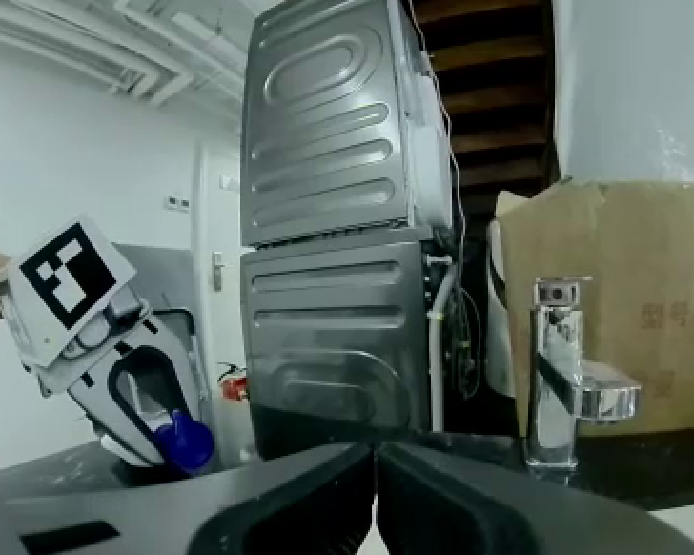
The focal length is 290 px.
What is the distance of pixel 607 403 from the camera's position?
100 millimetres

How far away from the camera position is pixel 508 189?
183.5cm

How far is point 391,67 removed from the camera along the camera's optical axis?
0.601m

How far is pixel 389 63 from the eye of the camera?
1.976ft

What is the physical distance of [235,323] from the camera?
242.3cm

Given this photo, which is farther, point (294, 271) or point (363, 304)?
point (294, 271)

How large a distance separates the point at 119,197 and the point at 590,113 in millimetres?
2776

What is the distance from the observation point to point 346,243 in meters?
0.635

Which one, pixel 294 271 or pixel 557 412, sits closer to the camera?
pixel 557 412

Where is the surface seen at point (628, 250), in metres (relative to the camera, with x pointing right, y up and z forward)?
(0.264, 0.031, 0.202)

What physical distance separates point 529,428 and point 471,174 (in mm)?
1949

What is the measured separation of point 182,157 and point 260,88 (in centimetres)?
169.8

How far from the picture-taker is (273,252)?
0.727m

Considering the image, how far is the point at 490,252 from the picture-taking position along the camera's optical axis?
1231 millimetres

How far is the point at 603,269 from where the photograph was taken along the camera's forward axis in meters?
0.217

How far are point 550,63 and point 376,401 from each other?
178.7cm

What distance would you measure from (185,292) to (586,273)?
6.959 ft

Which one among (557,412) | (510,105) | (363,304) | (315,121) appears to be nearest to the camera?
(557,412)

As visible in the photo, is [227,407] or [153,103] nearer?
[227,407]

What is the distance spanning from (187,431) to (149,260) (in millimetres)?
1842

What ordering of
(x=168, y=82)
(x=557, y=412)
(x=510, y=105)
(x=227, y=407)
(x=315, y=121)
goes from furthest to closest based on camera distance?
(x=168, y=82) > (x=510, y=105) > (x=315, y=121) > (x=227, y=407) > (x=557, y=412)

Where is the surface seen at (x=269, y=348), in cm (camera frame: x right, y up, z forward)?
(-20.3, -18.1, 72.9)

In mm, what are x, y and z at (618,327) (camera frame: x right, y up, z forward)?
(264, -44, 209)
